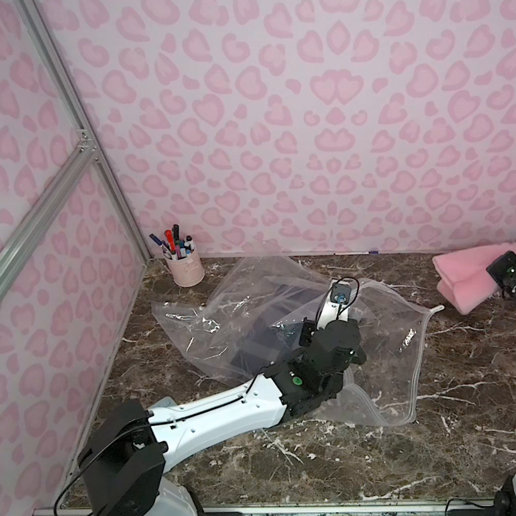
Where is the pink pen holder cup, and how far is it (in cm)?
(190, 270), 110.4 cm
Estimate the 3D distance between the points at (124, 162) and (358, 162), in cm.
61.5
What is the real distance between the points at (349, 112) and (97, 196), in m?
0.68
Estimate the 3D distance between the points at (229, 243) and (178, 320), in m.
0.34
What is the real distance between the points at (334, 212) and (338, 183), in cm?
10.2
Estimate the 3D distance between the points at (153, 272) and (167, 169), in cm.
32.8
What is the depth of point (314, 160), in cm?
103.0
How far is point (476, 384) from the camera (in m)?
0.95
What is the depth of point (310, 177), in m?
1.06
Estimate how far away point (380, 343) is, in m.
1.03
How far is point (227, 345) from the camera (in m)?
0.94
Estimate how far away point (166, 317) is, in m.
0.99
